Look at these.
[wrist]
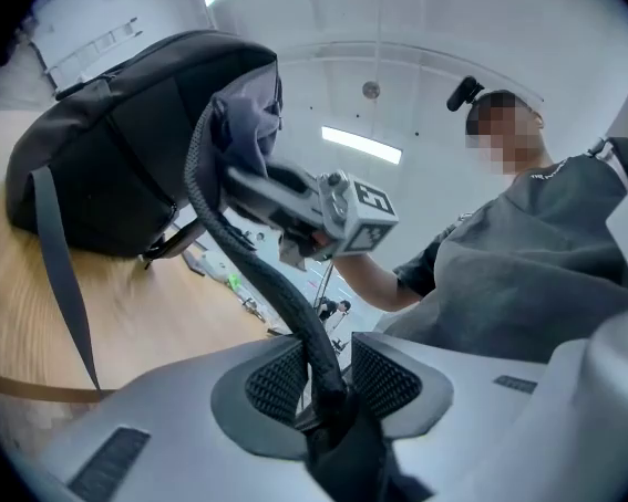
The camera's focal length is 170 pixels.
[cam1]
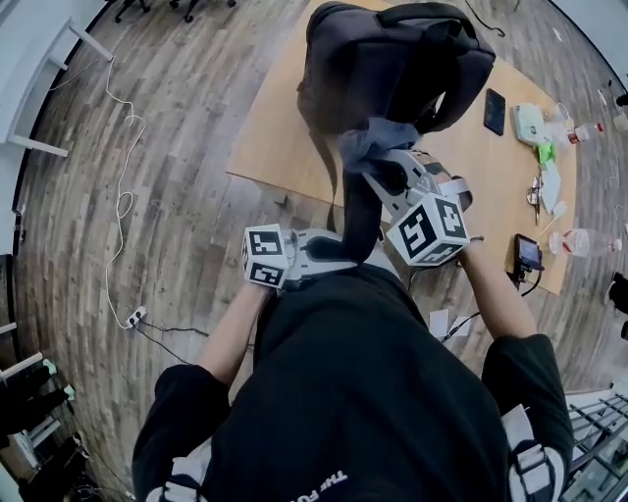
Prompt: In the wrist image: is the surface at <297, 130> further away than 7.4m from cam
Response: No.

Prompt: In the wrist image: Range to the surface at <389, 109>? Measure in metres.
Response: The surface at <389, 109> sits about 1.91m away.

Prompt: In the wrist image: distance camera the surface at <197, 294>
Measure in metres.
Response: The camera is 0.43m from the surface at <197, 294>.

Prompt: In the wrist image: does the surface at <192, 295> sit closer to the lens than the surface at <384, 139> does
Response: Yes.

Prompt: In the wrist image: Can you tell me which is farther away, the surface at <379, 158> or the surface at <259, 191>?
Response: The surface at <379, 158>, it's more distant.

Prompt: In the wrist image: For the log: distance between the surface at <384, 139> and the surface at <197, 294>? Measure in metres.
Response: Around 3.25m, point to point.

